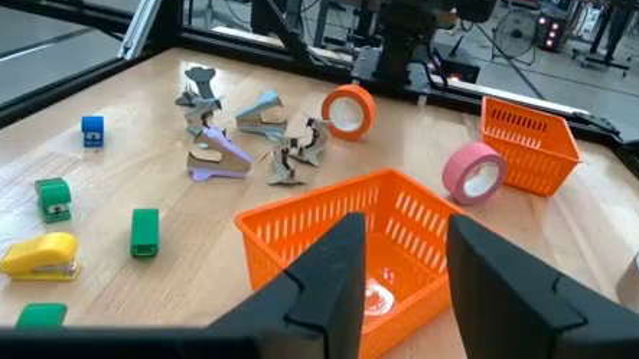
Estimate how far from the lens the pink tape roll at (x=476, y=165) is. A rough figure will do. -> 45 cm
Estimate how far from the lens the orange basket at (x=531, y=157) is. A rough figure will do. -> 52 cm
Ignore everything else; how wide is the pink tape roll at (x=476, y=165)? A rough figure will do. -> 6 cm
